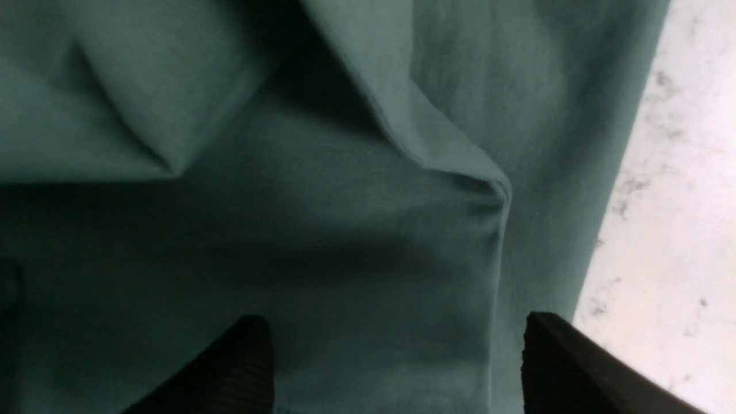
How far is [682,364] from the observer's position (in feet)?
0.61

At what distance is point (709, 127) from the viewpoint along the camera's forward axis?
0.16 m

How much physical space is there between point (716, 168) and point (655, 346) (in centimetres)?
6.5

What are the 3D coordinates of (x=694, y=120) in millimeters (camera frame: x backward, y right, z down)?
(-160, 96, -29)

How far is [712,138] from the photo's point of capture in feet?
0.53

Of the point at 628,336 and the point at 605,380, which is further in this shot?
the point at 628,336

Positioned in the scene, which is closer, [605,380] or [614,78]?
[605,380]

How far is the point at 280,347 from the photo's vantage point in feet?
0.46

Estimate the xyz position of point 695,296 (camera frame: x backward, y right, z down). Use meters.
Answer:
(-0.178, 0.107, 0.027)

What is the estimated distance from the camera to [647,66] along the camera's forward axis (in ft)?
0.50

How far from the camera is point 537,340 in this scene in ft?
0.35

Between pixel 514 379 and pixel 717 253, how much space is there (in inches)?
3.14

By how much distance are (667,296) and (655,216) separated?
0.098ft

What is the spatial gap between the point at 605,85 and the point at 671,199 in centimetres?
4.6

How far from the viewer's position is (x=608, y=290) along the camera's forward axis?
0.581 ft

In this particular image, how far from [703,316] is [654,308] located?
0.02 meters

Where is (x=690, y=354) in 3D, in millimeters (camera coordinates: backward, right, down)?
(-186, 110, 49)

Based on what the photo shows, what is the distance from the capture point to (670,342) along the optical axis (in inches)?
7.24

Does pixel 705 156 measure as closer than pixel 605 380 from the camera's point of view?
No

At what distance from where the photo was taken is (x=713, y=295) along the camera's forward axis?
178 mm
